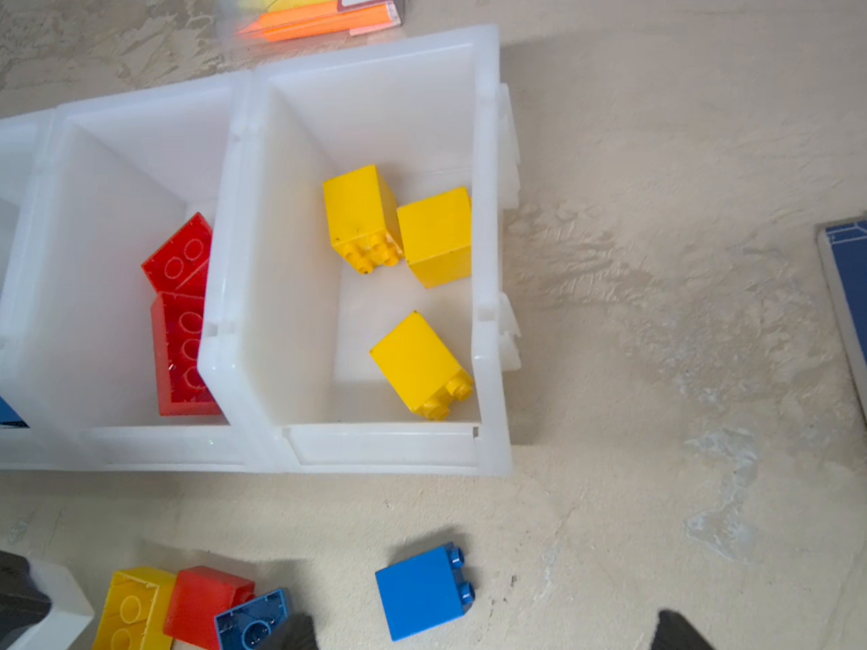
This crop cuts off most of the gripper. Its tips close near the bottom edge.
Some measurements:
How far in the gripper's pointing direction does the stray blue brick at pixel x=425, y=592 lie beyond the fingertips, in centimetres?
approximately 9.6 cm
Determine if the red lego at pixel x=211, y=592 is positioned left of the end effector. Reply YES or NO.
YES
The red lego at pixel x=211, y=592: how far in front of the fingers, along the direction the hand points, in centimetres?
approximately 11.3 cm
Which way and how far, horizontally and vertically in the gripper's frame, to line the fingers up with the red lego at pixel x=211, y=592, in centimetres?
left: 14.4 cm, down: 11.7 cm
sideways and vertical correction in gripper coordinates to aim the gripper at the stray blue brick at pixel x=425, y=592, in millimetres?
left: 26 mm, down: 98 mm
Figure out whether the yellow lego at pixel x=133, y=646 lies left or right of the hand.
left
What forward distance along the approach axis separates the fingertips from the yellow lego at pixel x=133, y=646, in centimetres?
approximately 10.0 cm
